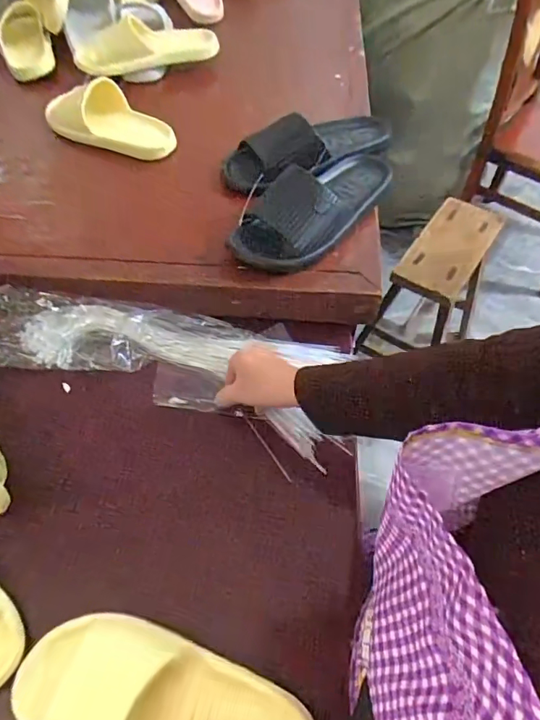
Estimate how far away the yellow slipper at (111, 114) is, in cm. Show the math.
Edges: (45, 108), (177, 145)
Real span parallel to the image plane ~ 21.8 cm
Span in pixels = sqrt((177 - 45)**2 + (145 - 108)**2) = 137 px
Focal length ~ 470 px
Depth = focal length * real span / span in pixels = 470 * 21.8 / 137 = 74.8 cm
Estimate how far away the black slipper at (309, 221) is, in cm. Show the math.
Edges: (250, 266), (363, 154)
Real span parallel to the image plane ~ 21.4 cm
Span in pixels = sqrt((363 - 250)**2 + (266 - 154)**2) = 159 px
Depth = focal length * real span / span in pixels = 470 * 21.4 / 159 = 63.3 cm
